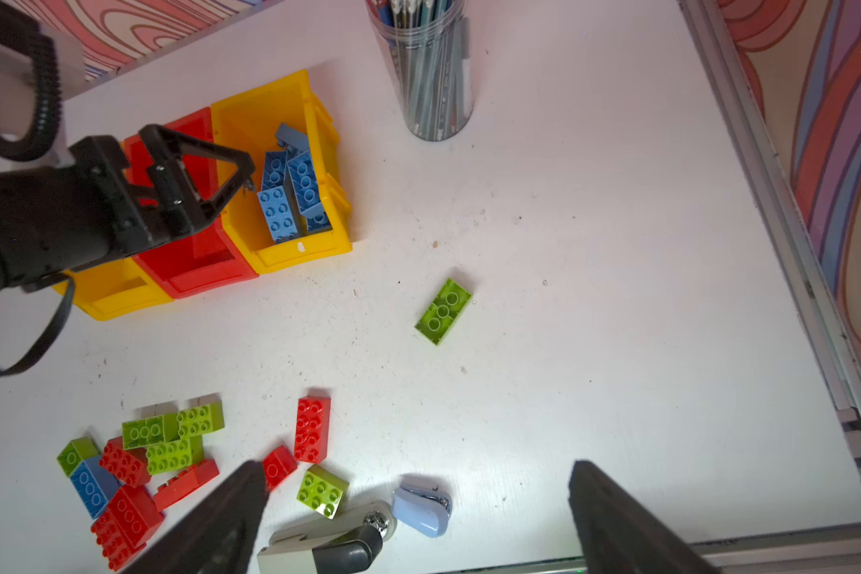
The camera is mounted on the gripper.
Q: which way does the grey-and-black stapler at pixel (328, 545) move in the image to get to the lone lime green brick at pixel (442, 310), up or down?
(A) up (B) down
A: A
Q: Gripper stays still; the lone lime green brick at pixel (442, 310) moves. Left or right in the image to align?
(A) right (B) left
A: B
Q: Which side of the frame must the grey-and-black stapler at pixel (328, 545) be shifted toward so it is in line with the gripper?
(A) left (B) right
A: B
